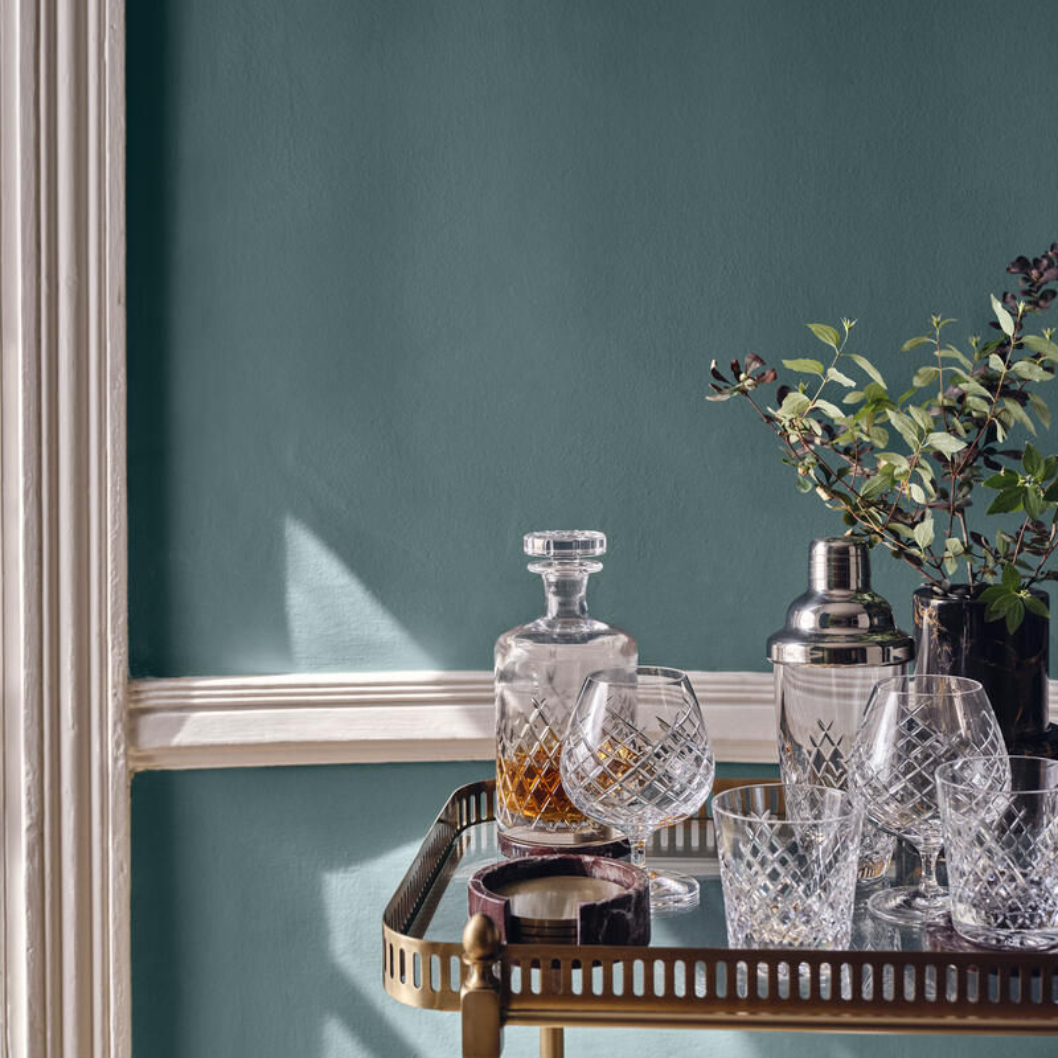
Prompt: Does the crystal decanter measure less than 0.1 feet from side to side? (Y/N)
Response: N

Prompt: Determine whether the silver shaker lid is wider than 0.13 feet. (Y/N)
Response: Y

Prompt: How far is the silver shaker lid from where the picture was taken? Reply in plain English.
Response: Estimated at 4 feet.

